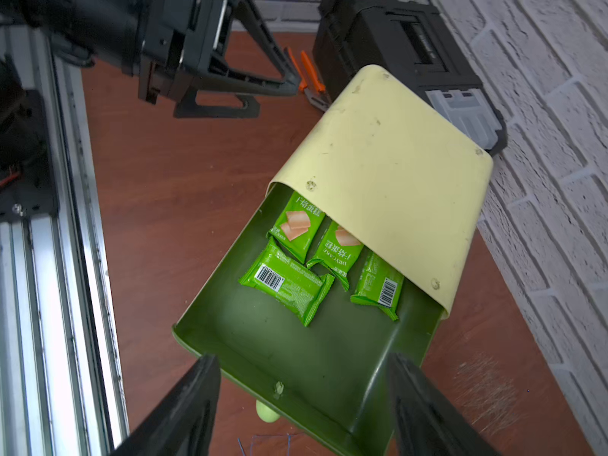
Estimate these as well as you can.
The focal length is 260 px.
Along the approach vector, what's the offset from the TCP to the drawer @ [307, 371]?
around 10.0 centimetres
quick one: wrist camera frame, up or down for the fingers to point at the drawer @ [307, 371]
down
